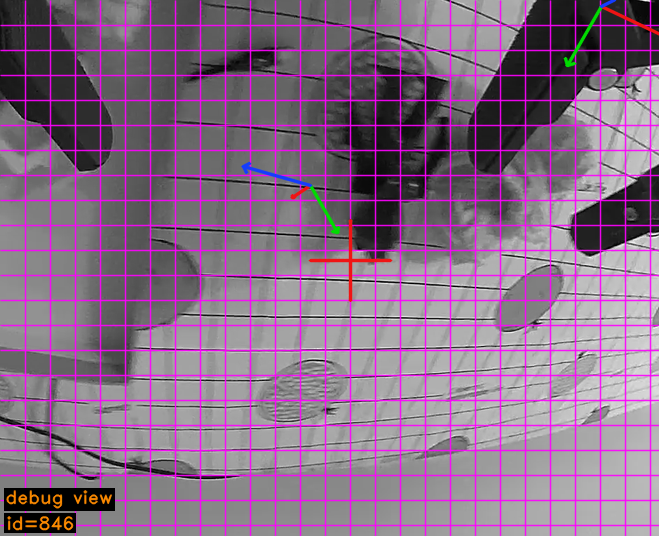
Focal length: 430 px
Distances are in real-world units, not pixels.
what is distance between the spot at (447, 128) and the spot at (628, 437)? Roughly 25.9 inches.
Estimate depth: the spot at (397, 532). Roughly 15.5 inches.
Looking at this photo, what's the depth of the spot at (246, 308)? Roughly 10.5 inches.
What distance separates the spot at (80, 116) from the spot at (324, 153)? Roughly 6.0 inches.
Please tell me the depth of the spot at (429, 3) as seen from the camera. Roughly 7.5 inches.
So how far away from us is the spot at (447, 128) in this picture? Roughly 8.9 inches.
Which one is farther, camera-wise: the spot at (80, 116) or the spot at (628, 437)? The spot at (628, 437).
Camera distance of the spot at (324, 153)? Roughly 8.8 inches.
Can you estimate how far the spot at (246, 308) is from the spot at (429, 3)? Roughly 8.2 inches.
